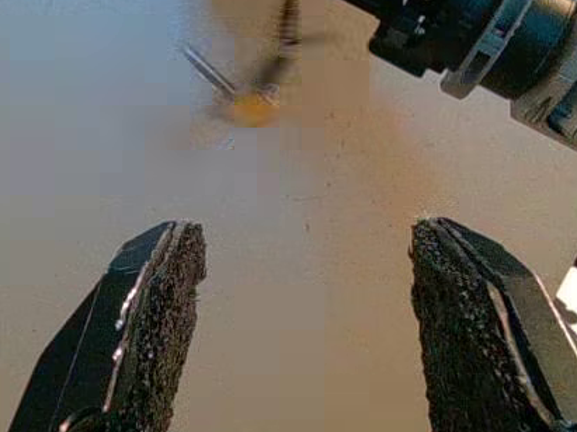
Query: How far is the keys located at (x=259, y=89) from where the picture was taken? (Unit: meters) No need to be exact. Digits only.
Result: 0.33
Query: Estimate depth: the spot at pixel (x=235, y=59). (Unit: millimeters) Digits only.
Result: 317
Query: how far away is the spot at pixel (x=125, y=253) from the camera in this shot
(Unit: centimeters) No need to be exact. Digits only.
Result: 9
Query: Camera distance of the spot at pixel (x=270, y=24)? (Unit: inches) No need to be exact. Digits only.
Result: 12
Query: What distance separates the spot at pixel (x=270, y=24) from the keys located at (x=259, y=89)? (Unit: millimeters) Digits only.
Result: 39
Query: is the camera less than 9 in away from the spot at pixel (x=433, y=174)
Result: no
